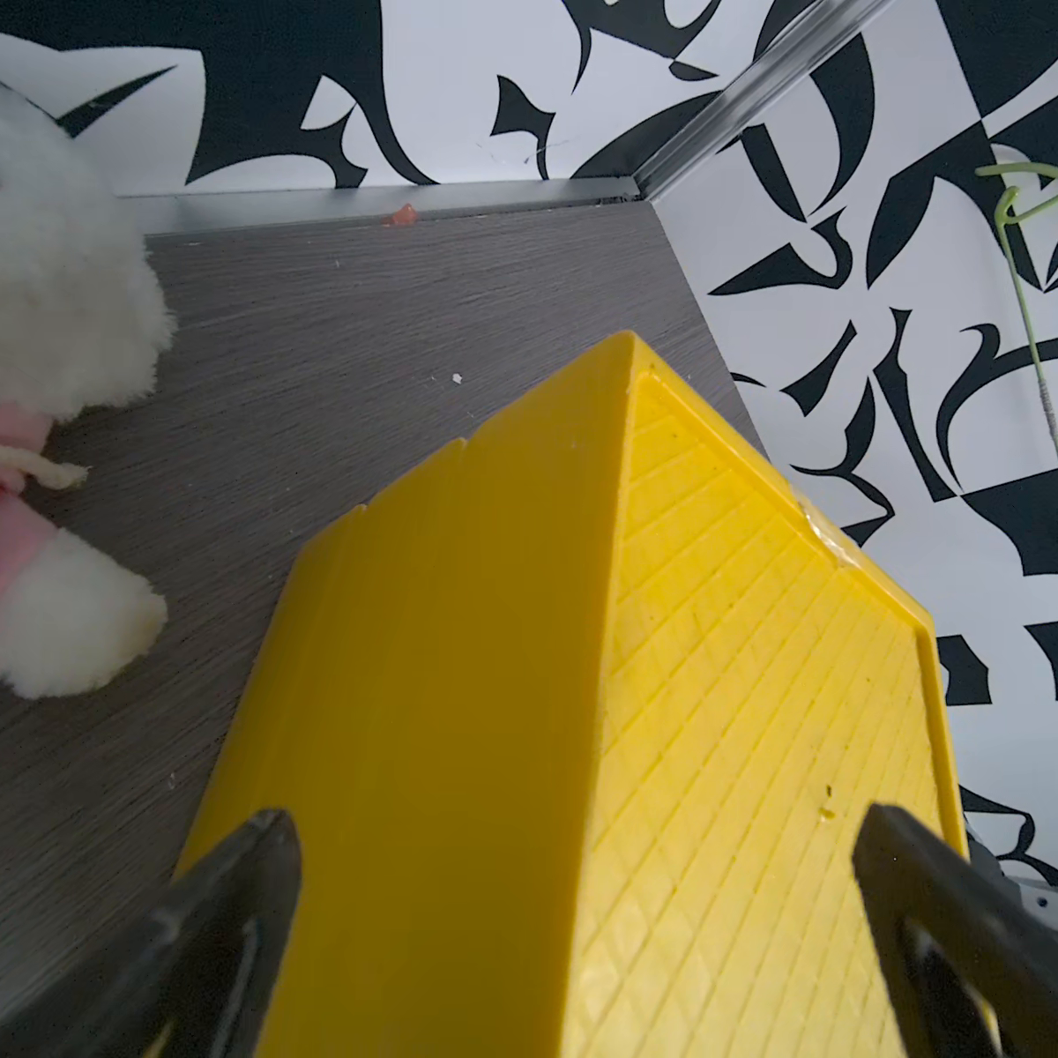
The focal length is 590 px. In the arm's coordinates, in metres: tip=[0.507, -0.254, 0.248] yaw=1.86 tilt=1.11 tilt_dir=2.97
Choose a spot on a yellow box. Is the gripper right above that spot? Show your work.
Yellow box: at (590, 699)
Going straight down, the gripper lands at: (398, 836)
Offset right in the picture ≈ 0.012 m
Offset up in the picture ≈ 0.023 m
Picture right, in the arm's axes = (cos(yaw), sin(yaw)) = (cos(1.86), sin(1.86)) = (-0.285, 0.958)
Picture up, in the arm's axes = (-sin(yaw), cos(yaw)) = (-0.958, -0.285)
Move = offset right · picture right + offset up · picture up = 0.012 · (-0.285, 0.958) + 0.023 · (-0.958, -0.285) = (-0.025, 0.005) m
Target = tip + move = (0.507, -0.254) + (-0.025, 0.005) = (0.482, -0.249) m
Distance to move = √((-0.025)² + 0.005²) = 0.025 m
Lined up (within 0.02 m)? 0.025 ≥ 0.02, so no
